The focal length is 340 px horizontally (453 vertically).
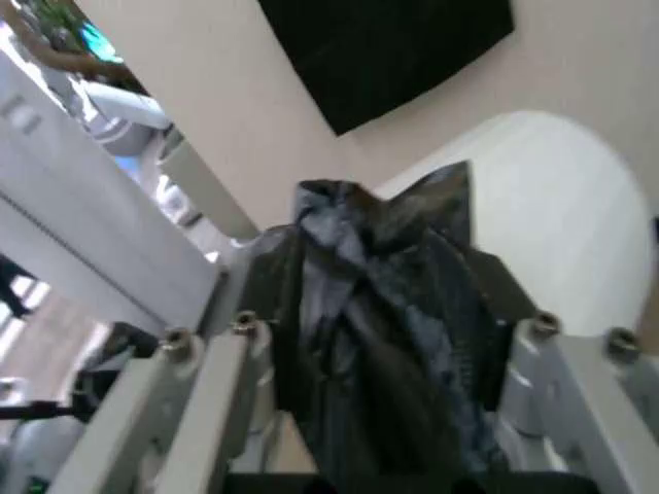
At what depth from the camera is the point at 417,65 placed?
0.49 meters

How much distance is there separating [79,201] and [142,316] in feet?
1.24

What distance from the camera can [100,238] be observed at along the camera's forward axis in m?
1.19

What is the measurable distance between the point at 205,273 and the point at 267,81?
979mm

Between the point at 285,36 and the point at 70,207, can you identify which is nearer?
the point at 285,36

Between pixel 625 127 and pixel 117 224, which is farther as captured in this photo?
pixel 117 224

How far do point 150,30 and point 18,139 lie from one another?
0.76 meters

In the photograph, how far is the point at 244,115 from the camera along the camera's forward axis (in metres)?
0.70

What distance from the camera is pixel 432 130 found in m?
0.59

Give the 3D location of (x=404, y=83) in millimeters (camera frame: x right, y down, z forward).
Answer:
(124, -192, 514)

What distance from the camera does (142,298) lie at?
126.1cm

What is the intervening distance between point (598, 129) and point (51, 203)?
4.783 ft

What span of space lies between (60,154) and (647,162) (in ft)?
5.04

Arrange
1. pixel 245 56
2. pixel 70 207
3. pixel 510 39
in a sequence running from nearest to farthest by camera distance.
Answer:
pixel 510 39, pixel 245 56, pixel 70 207

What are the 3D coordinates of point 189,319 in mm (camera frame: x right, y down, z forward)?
(-549, 215, 1372)

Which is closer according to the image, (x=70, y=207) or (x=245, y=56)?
(x=245, y=56)

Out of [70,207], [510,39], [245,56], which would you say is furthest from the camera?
[70,207]

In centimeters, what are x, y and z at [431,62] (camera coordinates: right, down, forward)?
(15.7, -20.5, 48.4)

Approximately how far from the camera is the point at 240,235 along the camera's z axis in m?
1.38

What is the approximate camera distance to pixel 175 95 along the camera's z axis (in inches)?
28.58

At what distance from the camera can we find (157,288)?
1.30 m

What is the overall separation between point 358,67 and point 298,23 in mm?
103

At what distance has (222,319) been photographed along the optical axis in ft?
4.62
